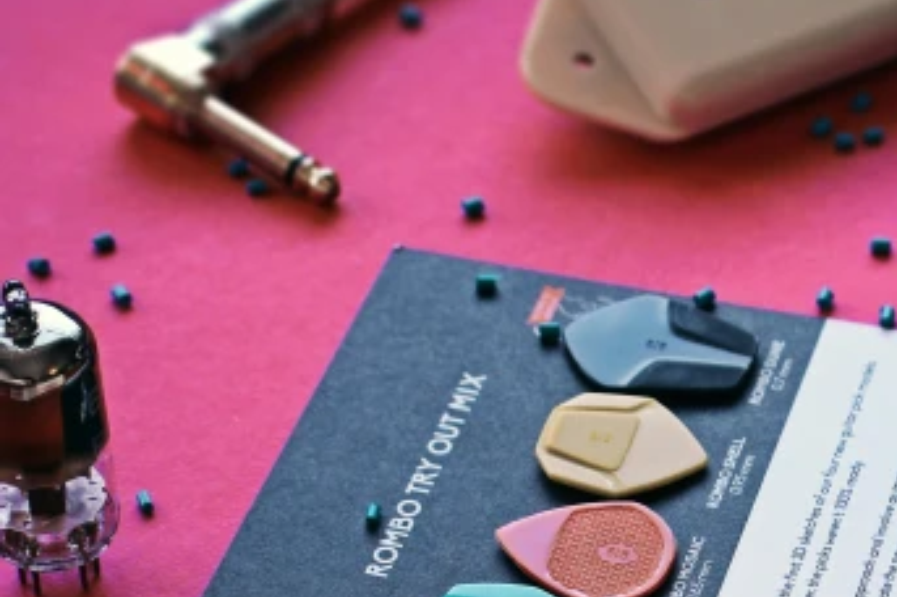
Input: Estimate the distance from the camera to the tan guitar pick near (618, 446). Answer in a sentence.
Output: It's about 54.9 cm away.
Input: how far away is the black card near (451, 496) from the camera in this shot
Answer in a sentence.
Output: That's 54.7 cm.
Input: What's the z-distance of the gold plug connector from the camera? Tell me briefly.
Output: 60.6 cm or so.
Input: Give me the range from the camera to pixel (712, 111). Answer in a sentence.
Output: It's 60.6 cm away.
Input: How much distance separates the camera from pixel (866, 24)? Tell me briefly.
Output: Close to 61.3 cm.
